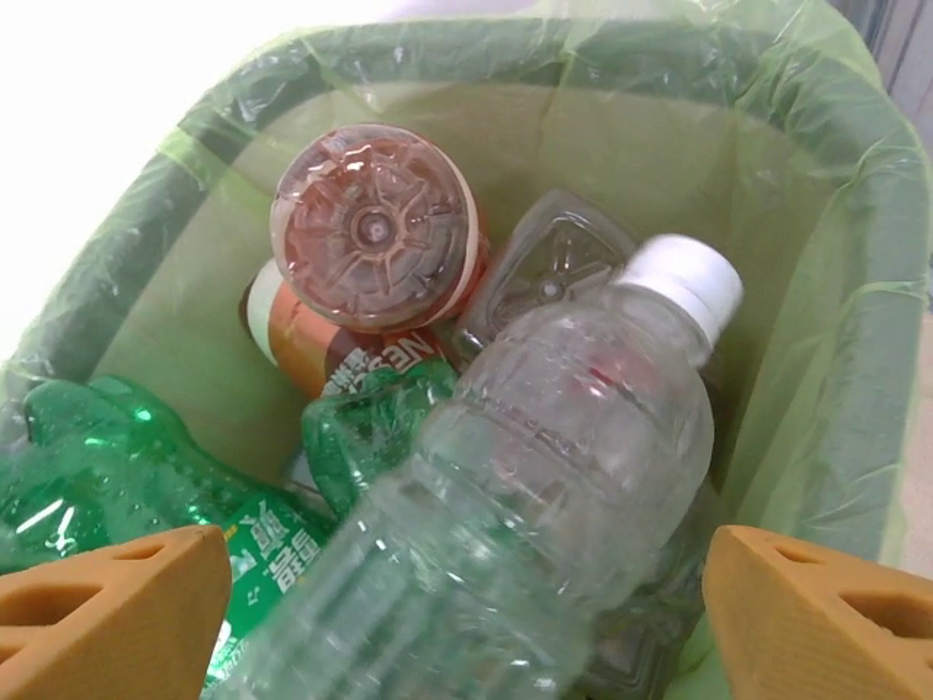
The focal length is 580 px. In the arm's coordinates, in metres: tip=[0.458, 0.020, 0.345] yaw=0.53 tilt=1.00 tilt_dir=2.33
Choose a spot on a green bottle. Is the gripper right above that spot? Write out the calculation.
Green bottle: at (111, 470)
Where the gripper would land: (514, 573)
Offset right in the picture ≈ -0.125 m
Offset up in the picture ≈ 0.034 m
Picture right, in the arm's axes = (cos(yaw), sin(yaw)) = (cos(0.53), sin(0.53)) = (0.863, 0.506)
Picture up, in the arm's axes = (-sin(yaw), cos(yaw)) = (-0.506, 0.863)
Move = offset right * picture right + offset up * picture up = -0.125 * (0.863, 0.506) + 0.034 * (-0.506, 0.863) = (-0.125, -0.034) m
Goal = tip + move = (0.458, 0.020) + (-0.125, -0.034) = (0.333, -0.014) m
Length of the move = sqrt((-0.125)^2 + (-0.034)^2) = 0.130 m
Lined up (within 0.02 m)? 0.130 >= 0.02, so no
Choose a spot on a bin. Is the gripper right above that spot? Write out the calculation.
Bin: at (736, 124)
Where the gripper would land: (514, 573)
Offset right in the picture ≈ 0.068 m
Offset up in the picture ≈ 0.119 m
Picture right, in the arm's axes = (cos(yaw), sin(yaw)) = (cos(0.53), sin(0.53)) = (0.863, 0.506)
Picture up, in the arm's axes = (-sin(yaw), cos(yaw)) = (-0.506, 0.863)
Move = offset right * picture right + offset up * picture up = 0.068 * (0.863, 0.506) + 0.119 * (-0.506, 0.863) = (-0.002, 0.137) m
Goal = tip + move = (0.458, 0.020) + (-0.002, 0.137) = (0.456, 0.157) m
Length of the move = sqrt((-0.002)^2 + 0.137^2) = 0.137 m
Lined up (within 0.02 m)? 0.137 >= 0.02, so no
